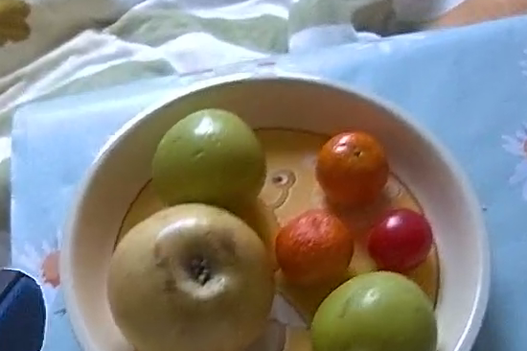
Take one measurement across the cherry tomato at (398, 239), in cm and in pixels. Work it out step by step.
Real size ≈ 2.8 cm
Endpoints: (379, 220), (420, 262)
Apparent size = √((420 − 379)² + (262 − 220)²) = 59 px
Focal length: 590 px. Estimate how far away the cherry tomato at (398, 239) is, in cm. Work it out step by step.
Depth = focal length × real size / apparent size = 590 × 2.8 / 59 = 28.0 cm
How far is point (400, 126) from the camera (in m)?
0.310
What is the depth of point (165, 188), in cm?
27.1
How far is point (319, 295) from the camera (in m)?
0.274
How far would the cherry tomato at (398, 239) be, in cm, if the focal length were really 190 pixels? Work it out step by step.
Depth = focal length × real size / apparent size = 190 × 2.8 / 59 = 9.0 cm
